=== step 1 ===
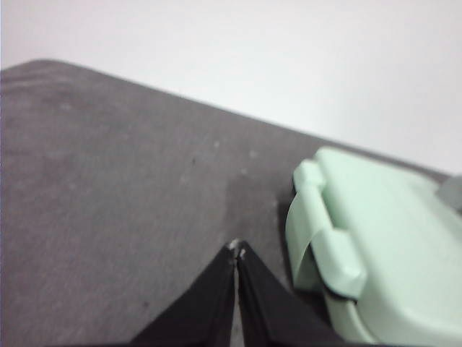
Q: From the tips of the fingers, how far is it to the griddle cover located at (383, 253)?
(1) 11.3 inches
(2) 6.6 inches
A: (2) 6.6 inches
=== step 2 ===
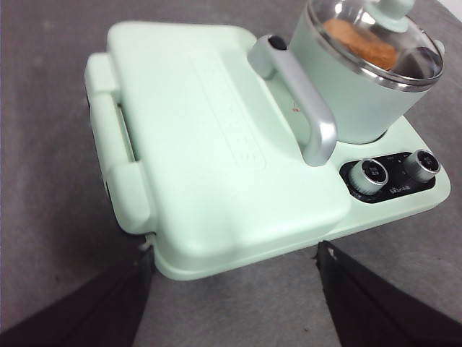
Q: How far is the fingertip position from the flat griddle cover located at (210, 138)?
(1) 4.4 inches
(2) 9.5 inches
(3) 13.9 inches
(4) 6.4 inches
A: (4) 6.4 inches
